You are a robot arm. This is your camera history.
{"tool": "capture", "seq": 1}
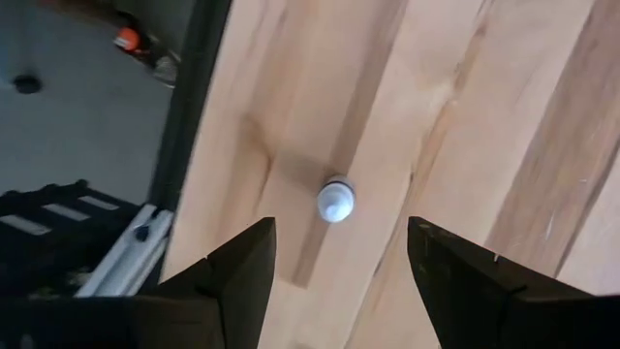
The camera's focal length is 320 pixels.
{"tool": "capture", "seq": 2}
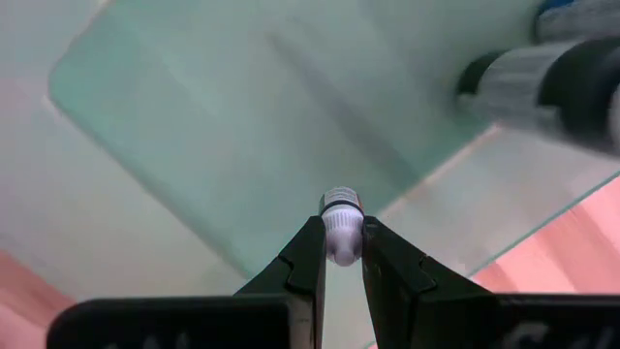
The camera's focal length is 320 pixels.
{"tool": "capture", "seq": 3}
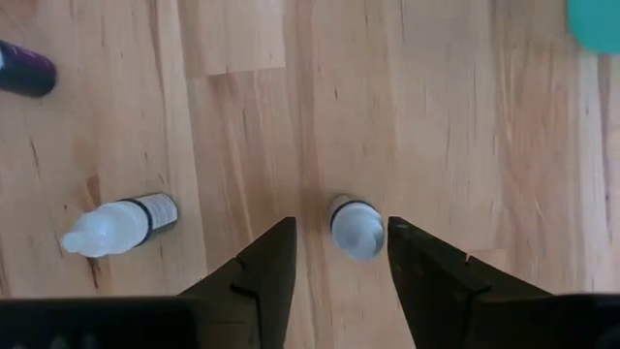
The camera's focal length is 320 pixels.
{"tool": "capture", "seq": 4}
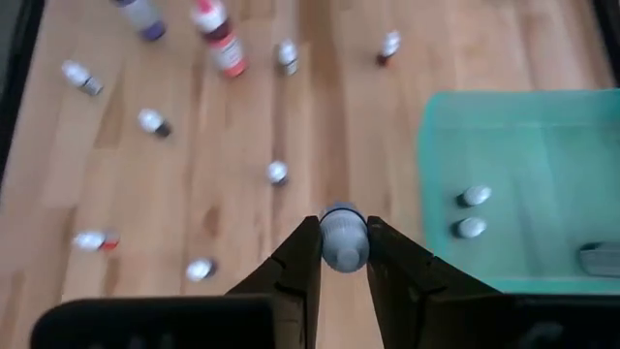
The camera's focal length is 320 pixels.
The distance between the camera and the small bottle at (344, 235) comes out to ten centimetres.
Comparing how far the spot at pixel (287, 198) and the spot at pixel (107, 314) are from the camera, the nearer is the spot at pixel (107, 314).
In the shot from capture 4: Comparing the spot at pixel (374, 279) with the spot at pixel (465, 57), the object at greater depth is the spot at pixel (465, 57).
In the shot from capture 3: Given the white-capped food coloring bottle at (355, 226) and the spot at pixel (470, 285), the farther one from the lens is the white-capped food coloring bottle at (355, 226).
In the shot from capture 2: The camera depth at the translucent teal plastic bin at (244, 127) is sixteen centimetres.
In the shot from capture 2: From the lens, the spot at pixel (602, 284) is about twenty centimetres away.
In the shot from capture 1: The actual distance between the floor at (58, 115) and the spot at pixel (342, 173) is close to one hundred twenty-one centimetres.
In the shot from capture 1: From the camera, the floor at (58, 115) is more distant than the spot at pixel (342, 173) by eighty-three centimetres.
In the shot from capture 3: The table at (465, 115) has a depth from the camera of fourteen centimetres.
